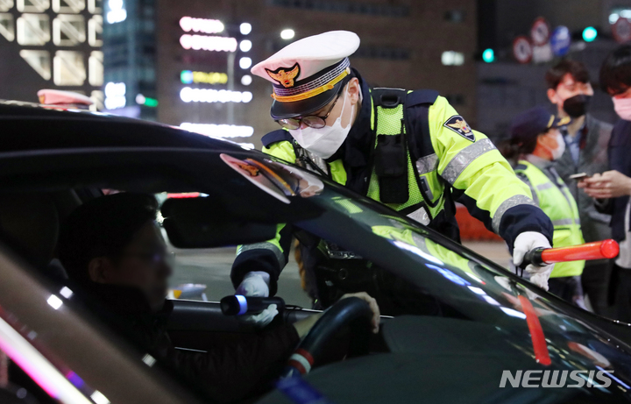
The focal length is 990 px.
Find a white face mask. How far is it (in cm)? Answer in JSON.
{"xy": [324, 136], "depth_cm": 268.1}
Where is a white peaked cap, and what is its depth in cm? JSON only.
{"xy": [310, 54], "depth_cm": 259.1}
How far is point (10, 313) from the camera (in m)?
1.590
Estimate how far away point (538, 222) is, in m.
2.398
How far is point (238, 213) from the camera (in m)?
1.874
